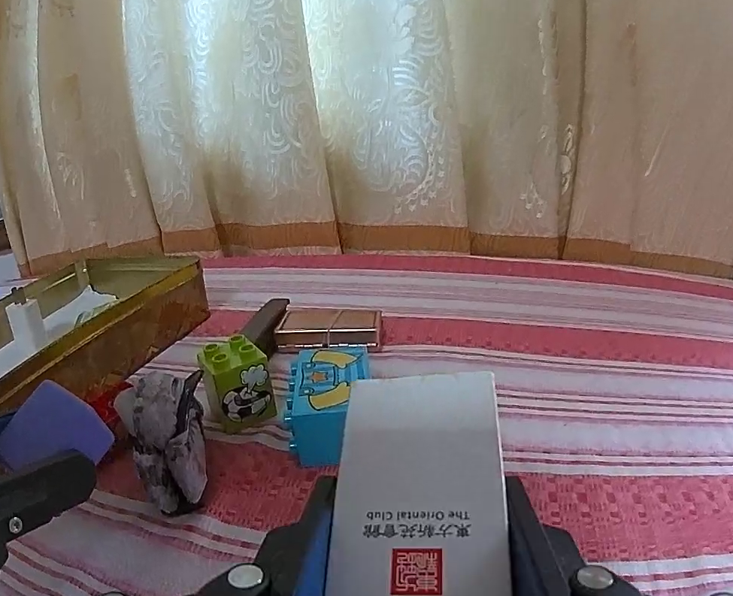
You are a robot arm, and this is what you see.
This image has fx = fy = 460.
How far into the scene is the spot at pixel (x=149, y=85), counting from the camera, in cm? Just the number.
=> 47.4
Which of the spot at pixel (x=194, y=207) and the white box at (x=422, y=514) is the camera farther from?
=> spot at pixel (x=194, y=207)
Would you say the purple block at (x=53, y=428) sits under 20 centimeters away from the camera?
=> Yes.
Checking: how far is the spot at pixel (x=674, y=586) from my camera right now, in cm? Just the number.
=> 12.0
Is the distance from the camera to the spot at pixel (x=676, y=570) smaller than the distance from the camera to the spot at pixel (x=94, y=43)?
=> Yes.
